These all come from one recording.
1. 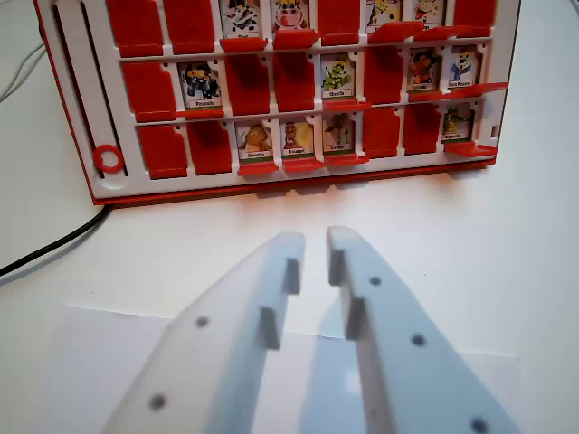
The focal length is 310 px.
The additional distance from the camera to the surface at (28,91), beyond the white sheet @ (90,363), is 7.6 cm.
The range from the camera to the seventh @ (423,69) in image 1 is 22.6 cm.
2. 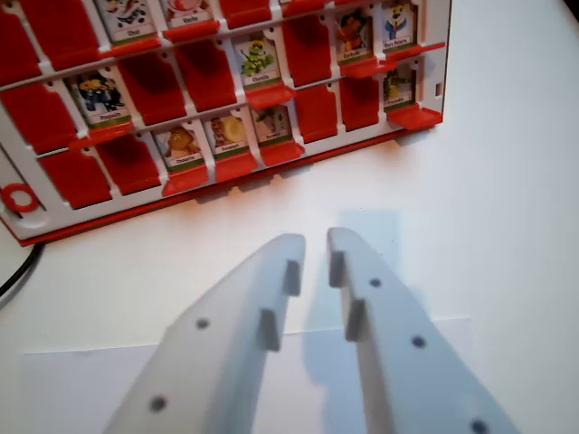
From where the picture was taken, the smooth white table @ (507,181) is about 24.0 cm away.
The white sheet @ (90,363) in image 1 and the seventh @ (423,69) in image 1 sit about 29.4 cm from each other.
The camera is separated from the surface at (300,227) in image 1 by 23.4 cm.
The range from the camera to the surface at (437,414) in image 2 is 4.8 cm.
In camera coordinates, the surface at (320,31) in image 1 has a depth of 20.2 cm.
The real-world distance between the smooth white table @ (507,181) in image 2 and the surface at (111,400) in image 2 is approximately 31.3 cm.
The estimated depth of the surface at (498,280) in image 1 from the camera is 22.4 cm.
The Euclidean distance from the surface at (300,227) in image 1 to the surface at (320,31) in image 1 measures 13.3 cm.
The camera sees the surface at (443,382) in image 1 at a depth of 5.3 cm.
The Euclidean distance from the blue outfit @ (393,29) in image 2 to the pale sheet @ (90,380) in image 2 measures 29.7 cm.
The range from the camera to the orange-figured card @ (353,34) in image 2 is 20.0 cm.
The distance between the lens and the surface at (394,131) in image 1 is 23.4 cm.
